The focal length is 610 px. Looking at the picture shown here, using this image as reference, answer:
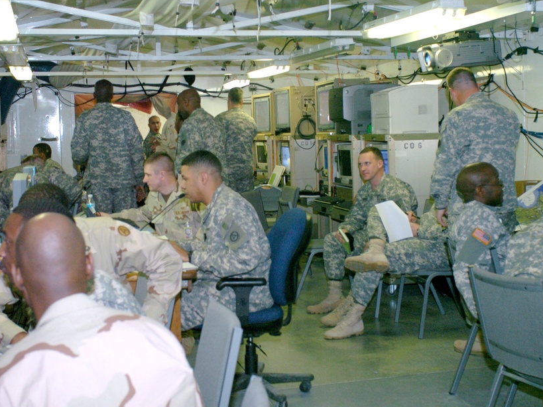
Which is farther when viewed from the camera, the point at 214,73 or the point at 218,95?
the point at 218,95

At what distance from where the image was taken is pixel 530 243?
105 inches

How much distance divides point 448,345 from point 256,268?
178 centimetres

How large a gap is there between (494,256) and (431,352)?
3.60 feet

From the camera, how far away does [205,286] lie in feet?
10.9

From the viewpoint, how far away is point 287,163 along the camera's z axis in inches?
334

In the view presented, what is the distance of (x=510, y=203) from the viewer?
422 cm

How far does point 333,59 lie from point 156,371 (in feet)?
22.6

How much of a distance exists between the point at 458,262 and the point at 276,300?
970mm

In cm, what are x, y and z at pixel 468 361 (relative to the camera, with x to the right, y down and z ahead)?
(126, 101, 393)

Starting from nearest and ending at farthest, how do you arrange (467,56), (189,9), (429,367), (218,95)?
(429,367)
(189,9)
(467,56)
(218,95)

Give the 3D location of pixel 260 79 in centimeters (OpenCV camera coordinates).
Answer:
(-19, -212, 1049)

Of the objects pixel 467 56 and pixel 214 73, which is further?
pixel 214 73

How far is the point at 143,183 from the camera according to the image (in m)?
6.06

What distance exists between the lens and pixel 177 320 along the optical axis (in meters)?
3.26

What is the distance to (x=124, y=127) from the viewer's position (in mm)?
5604

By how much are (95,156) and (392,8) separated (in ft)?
9.72

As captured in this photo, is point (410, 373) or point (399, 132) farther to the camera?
point (399, 132)

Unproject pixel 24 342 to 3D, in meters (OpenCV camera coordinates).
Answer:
(-0.45, 0.25, 1.13)

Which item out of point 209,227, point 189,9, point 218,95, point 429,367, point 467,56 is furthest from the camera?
point 218,95

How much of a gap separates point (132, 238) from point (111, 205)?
3285mm

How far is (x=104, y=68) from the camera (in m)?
9.30

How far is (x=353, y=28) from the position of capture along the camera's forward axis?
648cm
